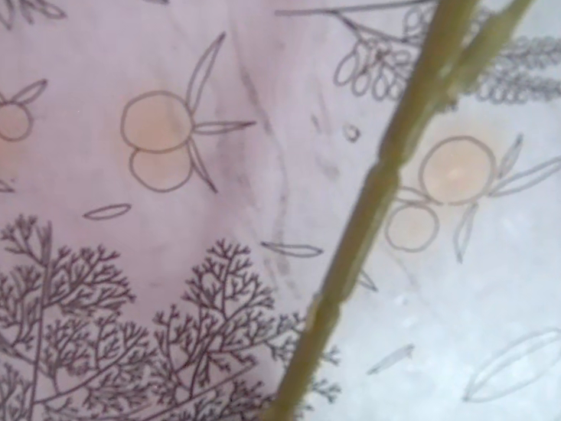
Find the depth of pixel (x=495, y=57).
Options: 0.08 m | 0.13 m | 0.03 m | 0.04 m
0.08 m

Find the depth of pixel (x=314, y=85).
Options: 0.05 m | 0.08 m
0.08 m

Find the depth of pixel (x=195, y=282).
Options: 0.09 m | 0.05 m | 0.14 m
0.09 m

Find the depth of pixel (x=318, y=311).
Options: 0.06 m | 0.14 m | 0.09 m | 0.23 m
0.09 m

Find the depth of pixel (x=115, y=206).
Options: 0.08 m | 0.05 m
0.08 m

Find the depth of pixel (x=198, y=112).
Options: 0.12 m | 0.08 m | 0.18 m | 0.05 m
0.08 m

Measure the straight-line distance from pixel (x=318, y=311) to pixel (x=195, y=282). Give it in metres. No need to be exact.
0.02 m

